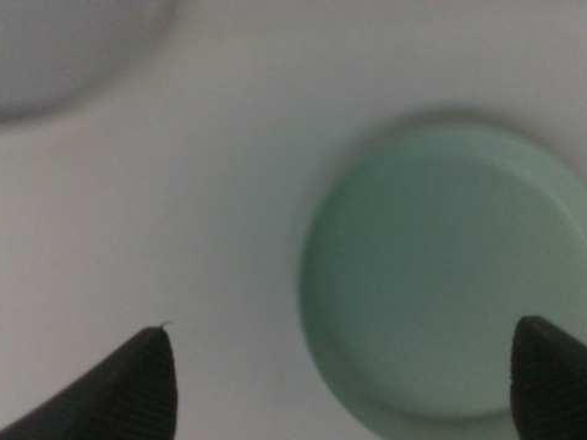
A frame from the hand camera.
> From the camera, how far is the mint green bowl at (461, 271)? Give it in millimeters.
Close to 312 mm.
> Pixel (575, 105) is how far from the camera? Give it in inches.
Roughly 12.9 in from the viewpoint.
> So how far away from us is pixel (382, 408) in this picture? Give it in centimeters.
Roughly 30.2 cm.
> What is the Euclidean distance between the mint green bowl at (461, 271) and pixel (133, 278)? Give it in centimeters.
It's about 18.3 cm.
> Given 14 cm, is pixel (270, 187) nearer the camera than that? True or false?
false
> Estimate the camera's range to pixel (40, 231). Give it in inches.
Roughly 12.1 in.
